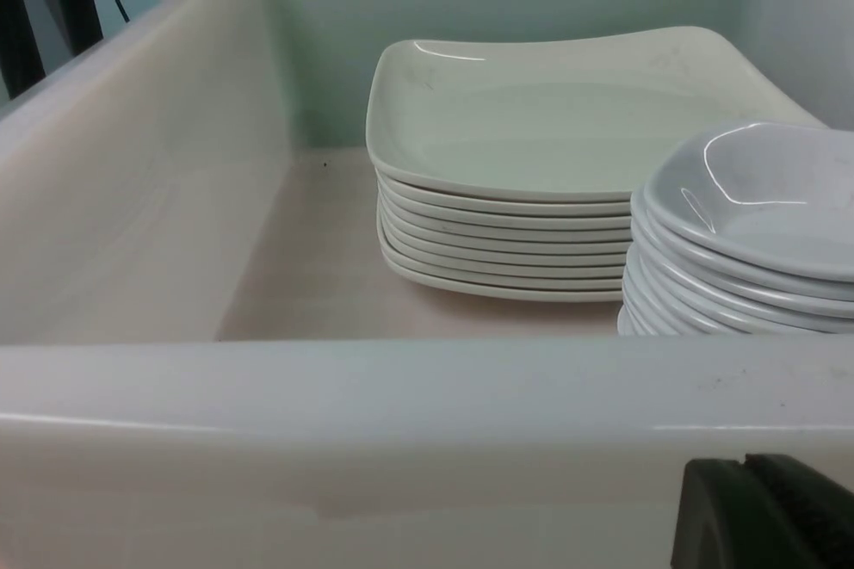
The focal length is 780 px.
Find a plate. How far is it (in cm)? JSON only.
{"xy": [509, 121], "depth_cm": 50.3}
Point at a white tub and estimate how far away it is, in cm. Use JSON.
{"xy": [383, 474], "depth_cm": 12.5}
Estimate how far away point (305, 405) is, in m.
0.13
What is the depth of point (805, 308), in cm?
24.0
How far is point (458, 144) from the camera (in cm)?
47.4
